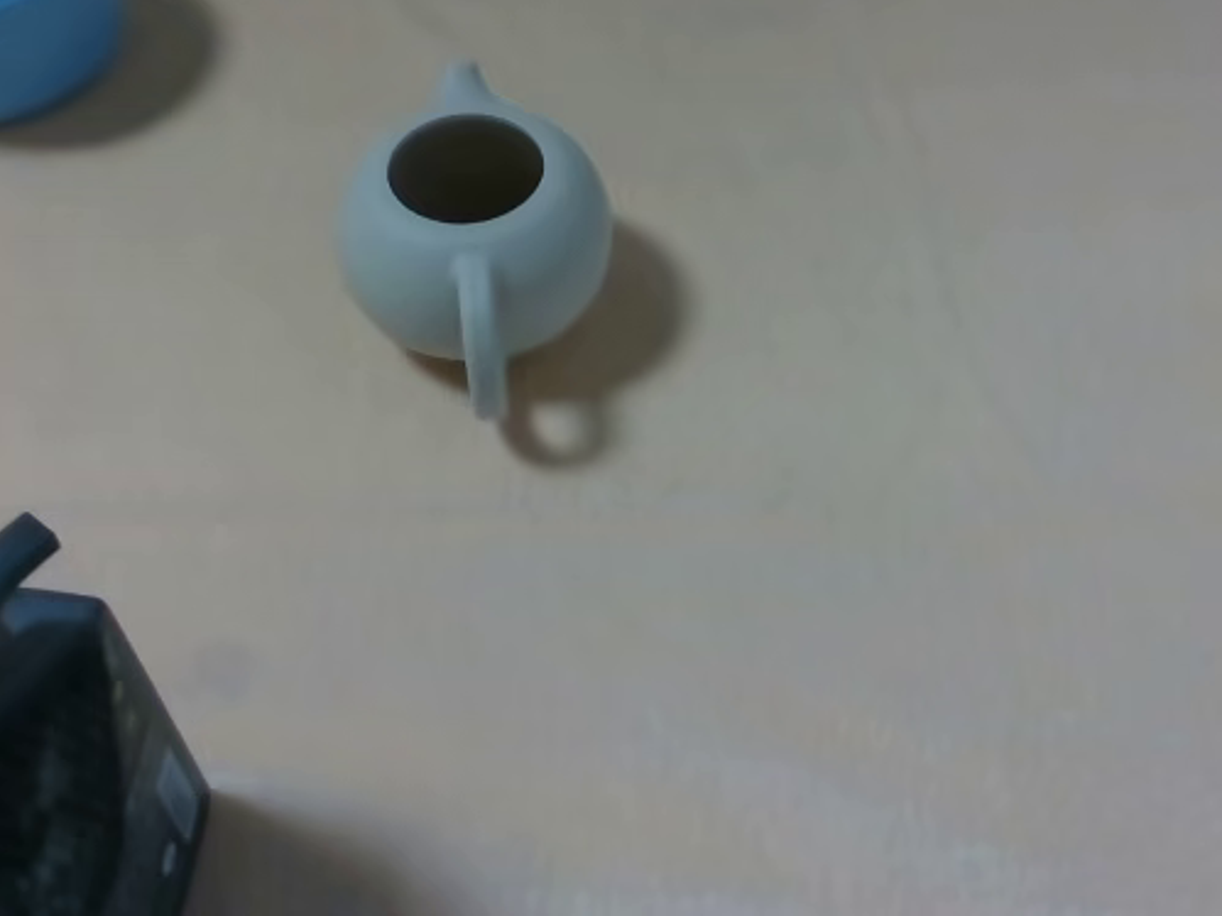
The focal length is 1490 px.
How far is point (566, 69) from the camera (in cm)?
57.3
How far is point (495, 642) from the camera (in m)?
0.417
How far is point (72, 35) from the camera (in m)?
0.547
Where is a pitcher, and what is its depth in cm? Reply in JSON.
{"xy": [476, 229], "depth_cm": 43.6}
